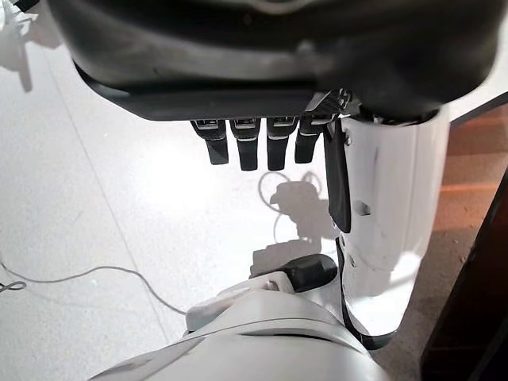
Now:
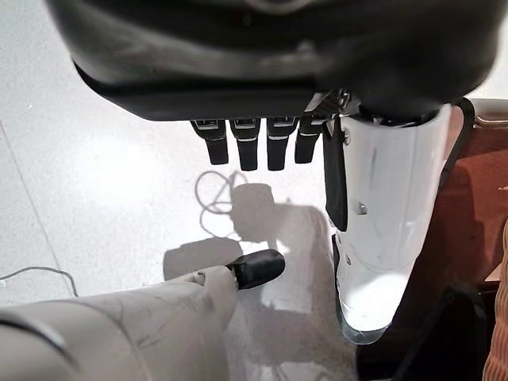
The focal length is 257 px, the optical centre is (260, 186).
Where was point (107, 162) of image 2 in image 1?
[169, 177]
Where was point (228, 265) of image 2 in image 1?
[280, 269]
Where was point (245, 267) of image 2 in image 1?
[296, 271]
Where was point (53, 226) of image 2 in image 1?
[130, 235]
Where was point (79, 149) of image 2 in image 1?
[146, 167]
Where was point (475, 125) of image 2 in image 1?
out of view
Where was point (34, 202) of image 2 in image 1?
[115, 215]
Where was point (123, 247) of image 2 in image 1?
[186, 251]
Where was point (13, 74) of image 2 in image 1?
[93, 108]
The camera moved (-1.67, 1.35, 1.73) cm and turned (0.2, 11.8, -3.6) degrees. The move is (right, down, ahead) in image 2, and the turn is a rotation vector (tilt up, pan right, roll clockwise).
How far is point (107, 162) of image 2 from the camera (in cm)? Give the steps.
In image 1: (169, 177)
Lens distortion: small
Without the rotation = (169, 177) rotated by (-0.2, -11.8, 3.6) degrees = (105, 169)
Parallax in y = 169 - 162 = 7 px, too small to triangulate
Estimated depth ≈ 55.1 cm
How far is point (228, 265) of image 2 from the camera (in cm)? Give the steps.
In image 1: (280, 269)
Lens distortion: small
Without the rotation = (280, 269) rotated by (-0.2, -11.8, 3.6) degrees = (222, 270)
Parallax in x = 222 - 228 = -6 px, too small to triangulate
Estimated depth ≈ 49.7 cm
